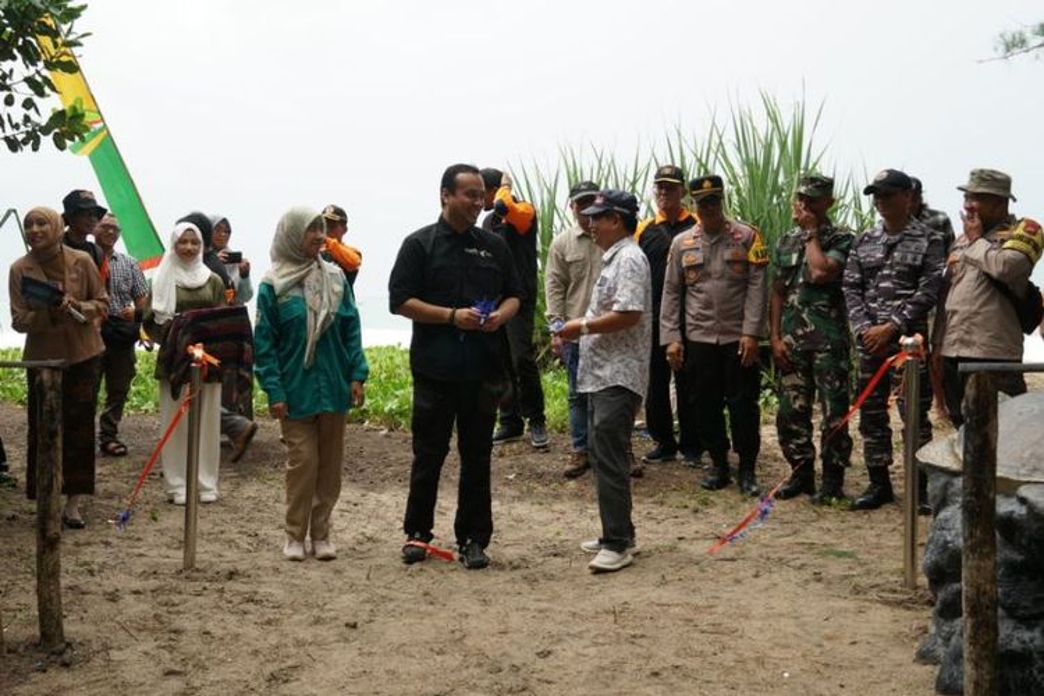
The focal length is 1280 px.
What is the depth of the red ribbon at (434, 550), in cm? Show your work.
Edges: (406, 541), (457, 558)
Real size ≈ 25.8 cm
Apparent size = √((457 - 406)² + (558 - 541)²) = 54 px
Depth = focal length × real size / apparent size = 1280 × 25.8 / 54 = 611.6 cm
